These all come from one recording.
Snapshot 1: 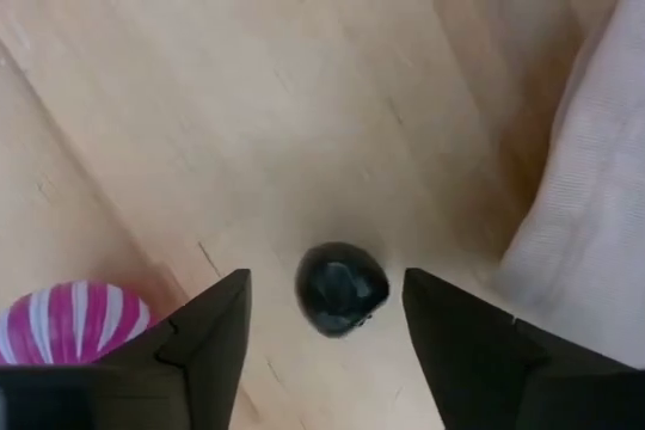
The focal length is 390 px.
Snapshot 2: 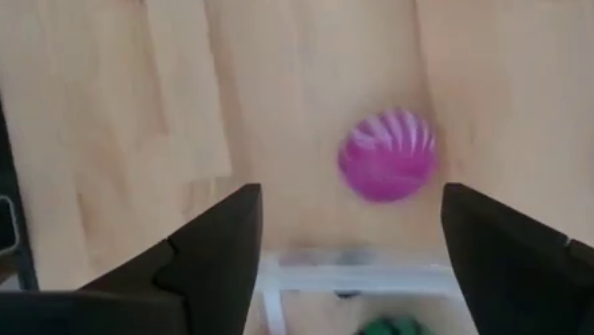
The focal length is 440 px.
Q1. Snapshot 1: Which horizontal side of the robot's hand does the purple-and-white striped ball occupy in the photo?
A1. left

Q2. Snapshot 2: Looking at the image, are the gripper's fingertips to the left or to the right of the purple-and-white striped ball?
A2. left

